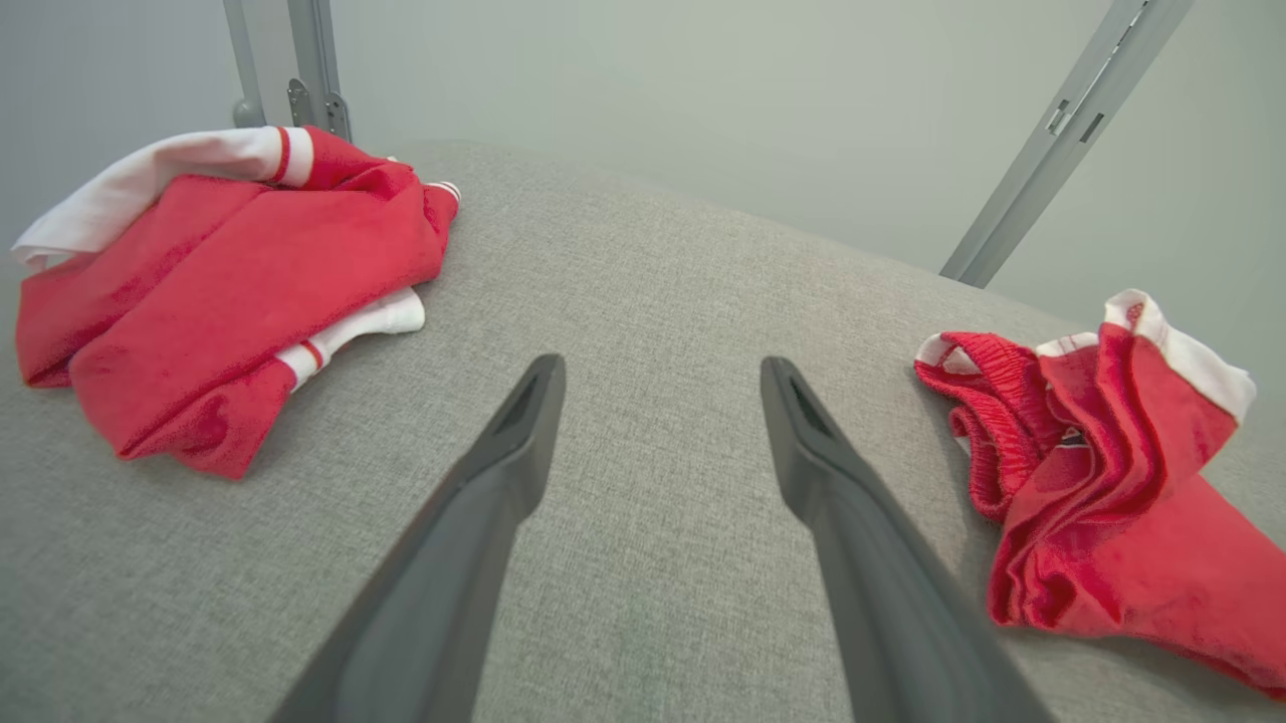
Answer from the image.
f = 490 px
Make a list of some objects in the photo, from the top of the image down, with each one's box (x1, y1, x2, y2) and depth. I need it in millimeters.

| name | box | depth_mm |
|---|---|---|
| grey metal post | [940, 0, 1194, 287] | 503 |
| grey metal post | [287, 0, 352, 141] | 703 |
| red and white garment | [14, 128, 459, 479] | 158 |
| red and white garment | [915, 290, 1286, 699] | 174 |

